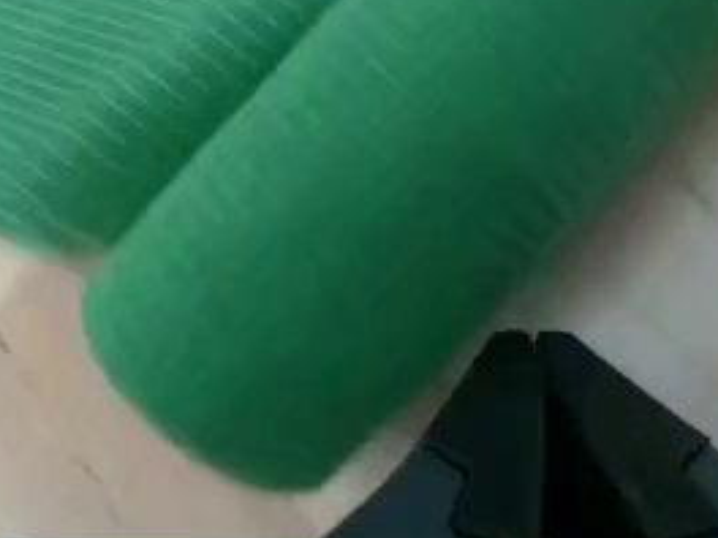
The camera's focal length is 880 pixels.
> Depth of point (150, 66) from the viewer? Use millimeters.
142
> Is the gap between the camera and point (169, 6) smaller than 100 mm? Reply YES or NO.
NO
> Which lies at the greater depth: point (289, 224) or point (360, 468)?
point (360, 468)
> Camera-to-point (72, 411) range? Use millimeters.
143
